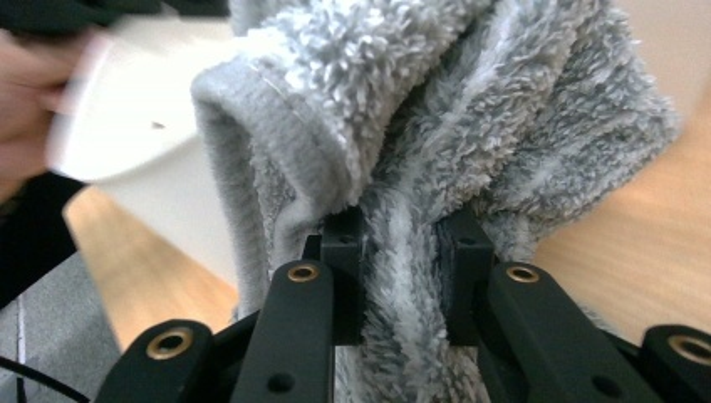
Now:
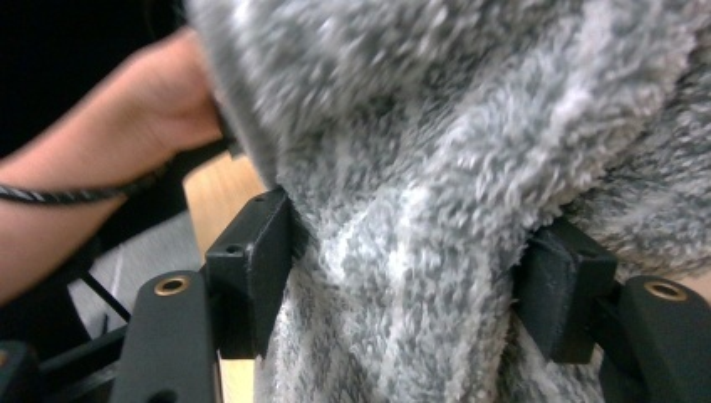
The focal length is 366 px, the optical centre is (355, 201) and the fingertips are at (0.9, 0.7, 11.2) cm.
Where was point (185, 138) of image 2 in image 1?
[27, 166]
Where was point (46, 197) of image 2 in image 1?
out of view
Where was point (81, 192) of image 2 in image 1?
out of view
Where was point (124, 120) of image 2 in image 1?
out of view
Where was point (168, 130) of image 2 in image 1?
[4, 158]
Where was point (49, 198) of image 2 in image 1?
out of view
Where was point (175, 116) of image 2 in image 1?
[8, 138]
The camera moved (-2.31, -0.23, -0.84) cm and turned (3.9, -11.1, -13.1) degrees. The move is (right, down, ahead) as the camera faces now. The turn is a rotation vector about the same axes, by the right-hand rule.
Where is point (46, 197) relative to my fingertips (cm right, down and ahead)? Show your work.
Same point in image 1: out of view, so can't triangulate
Depth ≈ 24.1 cm
Right of the camera ≈ -20.6 cm
Down from the camera ≈ -0.3 cm
From the fingertips = (right, down, depth) − fingertips = (-20.6, -0.3, 24.1) − (0.9, 0.7, 11.2) = (-21.5, -1.0, 12.9) cm
Between the fingers? no
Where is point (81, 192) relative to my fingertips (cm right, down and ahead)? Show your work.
Same point in image 1: out of view, so can't triangulate
Depth ≈ 24.9 cm
Right of the camera ≈ -18.8 cm
Down from the camera ≈ -0.6 cm
From the fingertips = (right, down, depth) − fingertips = (-18.8, -0.6, 24.9) − (0.9, 0.7, 11.2) = (-19.7, -1.3, 13.7) cm
Between the fingers? no
